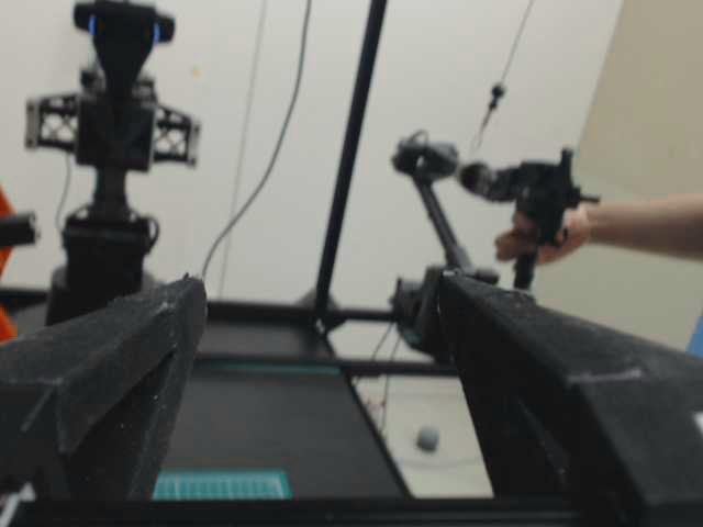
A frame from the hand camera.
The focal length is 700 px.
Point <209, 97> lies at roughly 193.8 cm from the camera.
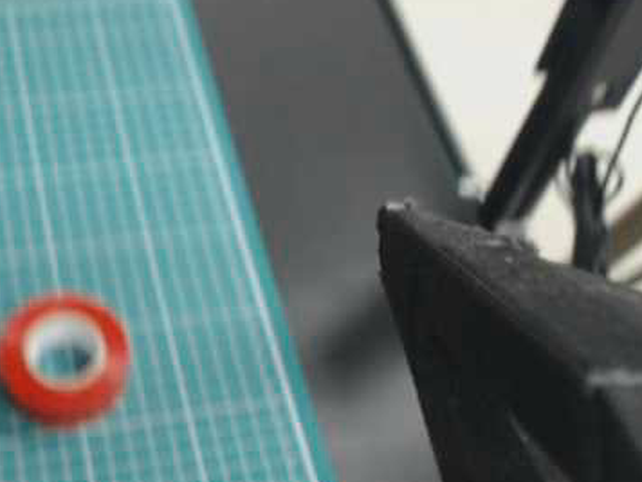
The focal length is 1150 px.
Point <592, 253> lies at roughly 57.1 cm from the camera.
